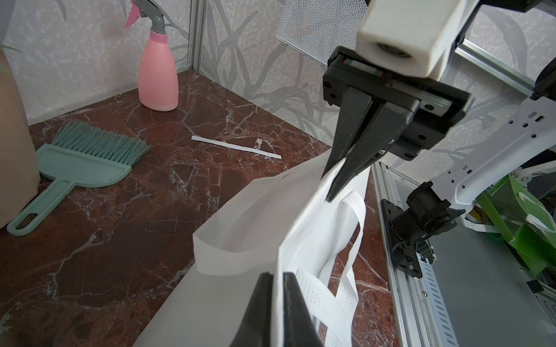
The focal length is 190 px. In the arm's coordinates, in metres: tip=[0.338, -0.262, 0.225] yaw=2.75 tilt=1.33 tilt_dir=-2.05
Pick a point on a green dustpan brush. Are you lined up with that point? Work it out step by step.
Green dustpan brush: at (87, 158)
Spot straight below the gripper: below the picture
Error right in the picture ≈ -0.259 m
Error up in the picture ≈ 0.213 m
Picture right, in the arm's axes = (cos(yaw), sin(yaw)) = (cos(2.75), sin(2.75)) = (-0.924, 0.382)
Picture up, in the arm's axes = (-sin(yaw), cos(yaw)) = (-0.382, -0.924)
Move = error right × picture right + error up × picture up = -0.259 × (-0.924, 0.382) + 0.213 × (-0.382, -0.924) = (0.158, -0.296) m
Target = tip + move = (0.338, -0.262) + (0.158, -0.296) = (0.496, -0.558) m
Distance to move = √(0.158² + (-0.296)²) = 0.336 m
Lined up (within 0.02 m)? 0.336 ≥ 0.02, so no
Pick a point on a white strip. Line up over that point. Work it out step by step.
White strip: at (235, 147)
Spot straight below the gripper: below the picture
Error right in the picture ≈ -0.038 m
Error up in the picture ≈ 0.372 m
Picture right, in the arm's axes = (cos(yaw), sin(yaw)) = (cos(2.75), sin(2.75)) = (-0.924, 0.382)
Picture up, in the arm's axes = (-sin(yaw), cos(yaw)) = (-0.382, -0.924)
Move = error right × picture right + error up × picture up = -0.038 × (-0.924, 0.382) + 0.372 × (-0.382, -0.924) = (-0.107, -0.358) m
Target = tip + move = (0.338, -0.262) + (-0.107, -0.358) = (0.231, -0.620) m
Distance to move = √((-0.107)² + (-0.358)²) = 0.374 m
Lined up to begin with (within 0.02 m)? 0.374 ≥ 0.02, so no
